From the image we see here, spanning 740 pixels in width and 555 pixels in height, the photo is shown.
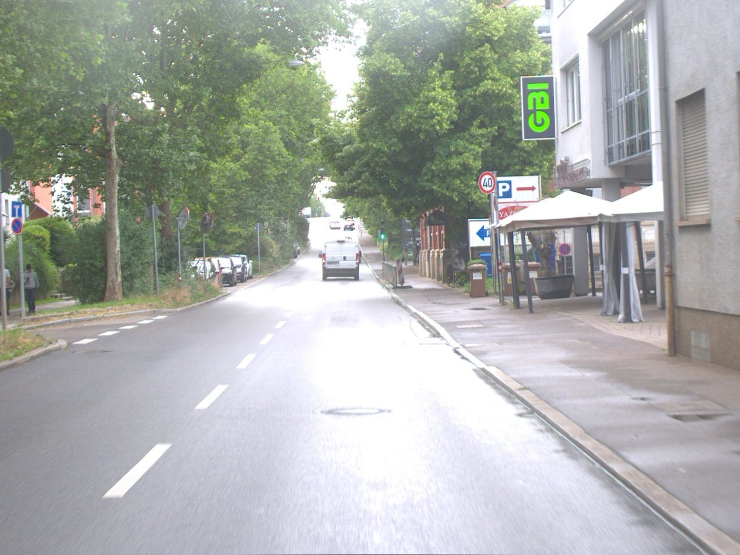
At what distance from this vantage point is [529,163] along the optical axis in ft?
201

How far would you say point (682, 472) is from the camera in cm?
1026

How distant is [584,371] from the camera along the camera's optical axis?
18697 millimetres

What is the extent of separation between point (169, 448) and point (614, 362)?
897 centimetres

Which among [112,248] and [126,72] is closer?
[126,72]

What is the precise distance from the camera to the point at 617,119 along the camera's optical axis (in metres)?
39.1

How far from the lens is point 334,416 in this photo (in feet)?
49.1

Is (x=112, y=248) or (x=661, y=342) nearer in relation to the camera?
(x=661, y=342)

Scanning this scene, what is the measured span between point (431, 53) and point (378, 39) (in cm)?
240

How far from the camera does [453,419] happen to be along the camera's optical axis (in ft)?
47.4

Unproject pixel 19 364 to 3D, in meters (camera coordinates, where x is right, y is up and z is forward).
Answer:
(-4.86, -1.20, 22.00)

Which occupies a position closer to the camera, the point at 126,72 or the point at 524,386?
the point at 524,386

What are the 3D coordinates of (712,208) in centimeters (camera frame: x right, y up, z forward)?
(422, 85, 1951)

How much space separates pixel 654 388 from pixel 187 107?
138 ft

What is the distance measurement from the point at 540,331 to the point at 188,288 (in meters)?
23.1

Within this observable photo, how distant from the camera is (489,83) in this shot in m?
61.5

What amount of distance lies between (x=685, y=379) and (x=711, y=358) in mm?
2688

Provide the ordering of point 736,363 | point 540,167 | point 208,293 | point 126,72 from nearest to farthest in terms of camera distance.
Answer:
point 736,363
point 126,72
point 208,293
point 540,167

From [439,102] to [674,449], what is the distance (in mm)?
49637

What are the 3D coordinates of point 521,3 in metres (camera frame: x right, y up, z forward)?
(6.22, 11.23, 65.25)

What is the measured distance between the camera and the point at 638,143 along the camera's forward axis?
3616 centimetres

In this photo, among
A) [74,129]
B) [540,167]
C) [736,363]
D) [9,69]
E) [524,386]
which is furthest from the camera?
[540,167]

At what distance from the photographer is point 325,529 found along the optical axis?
8.75m
